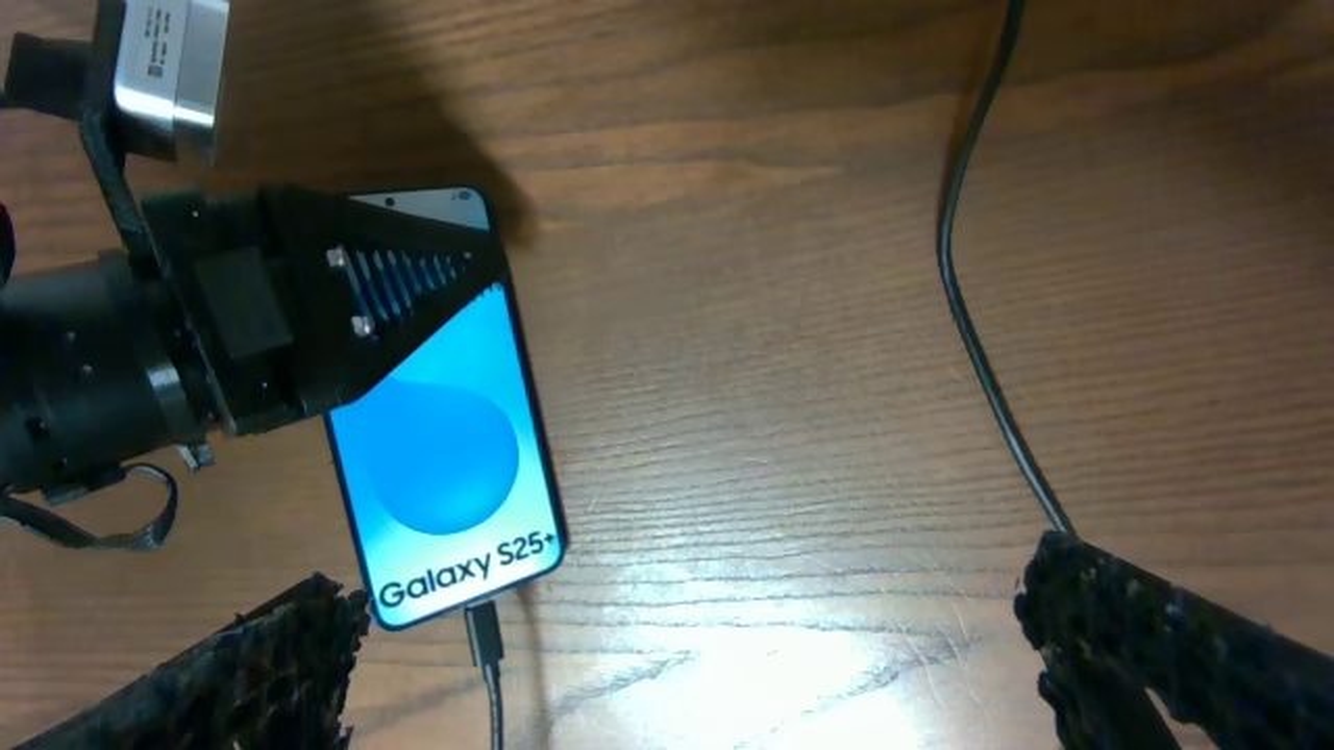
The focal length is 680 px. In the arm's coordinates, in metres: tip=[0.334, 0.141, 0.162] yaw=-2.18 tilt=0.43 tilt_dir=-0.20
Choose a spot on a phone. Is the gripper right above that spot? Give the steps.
Phone: pixel (488, 548)
Going straight down, the gripper lands at: (740, 445)
Offset right in the picture: about -0.100 m
Offset up in the picture: about -0.044 m
Picture right, in the arm's axes = (cos(yaw), sin(yaw)) = (cos(-2.18), sin(-2.18)) = (-0.572, -0.820)
Picture up, in the arm's axes = (-sin(yaw), cos(yaw)) = (0.820, -0.572)
Move = offset right * picture right + offset up * picture up = -0.100 * (-0.572, -0.820) + (-0.044) * (0.820, -0.572) = (0.021, 0.107) m
Target = tip + move = (0.334, 0.141) + (0.021, 0.107) = (0.355, 0.248) m
Length of the move = sqrt(0.021^2 + 0.107^2) = 0.109 m
Lined up (within 0.02 m)? 0.109 >= 0.02, so no
